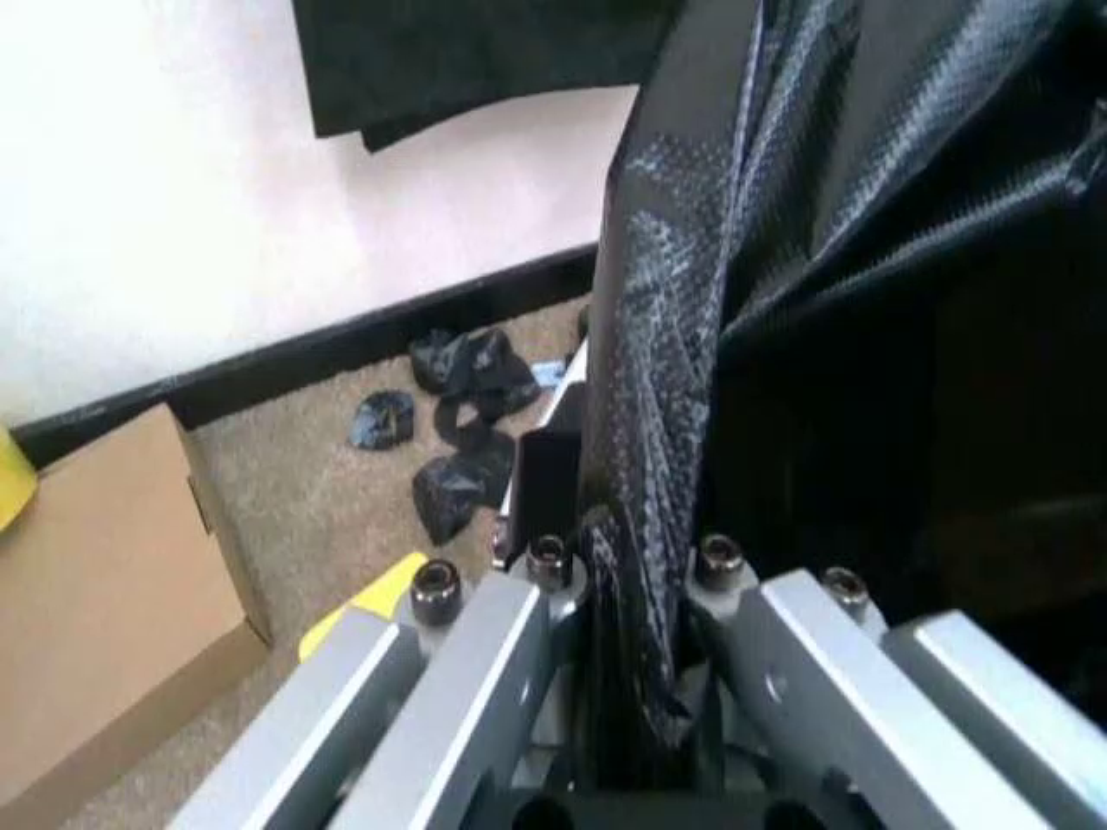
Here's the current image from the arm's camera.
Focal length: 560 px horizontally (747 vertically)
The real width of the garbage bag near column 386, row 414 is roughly 0.056 meters.
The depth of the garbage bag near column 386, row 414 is 0.561 meters.
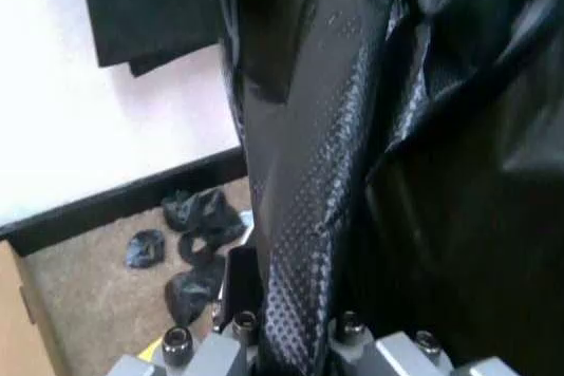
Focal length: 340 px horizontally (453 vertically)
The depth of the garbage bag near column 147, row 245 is 0.537 meters.
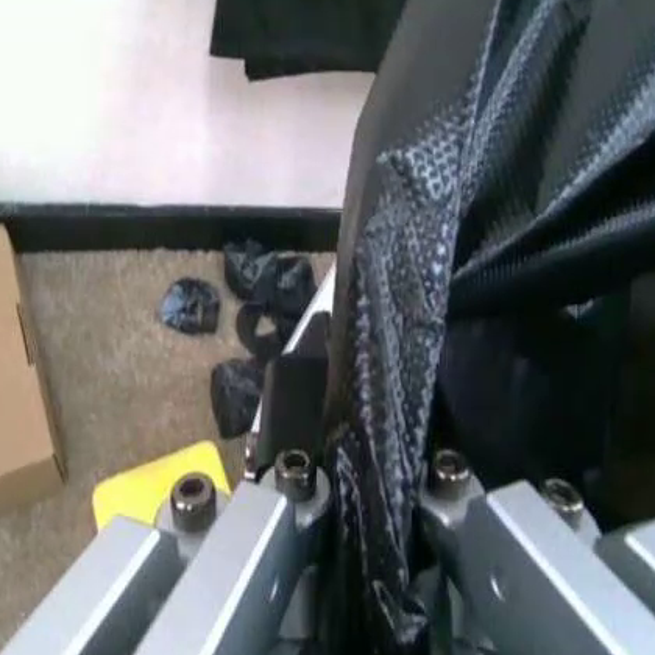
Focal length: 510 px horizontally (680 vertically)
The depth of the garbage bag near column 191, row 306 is 0.549 meters.
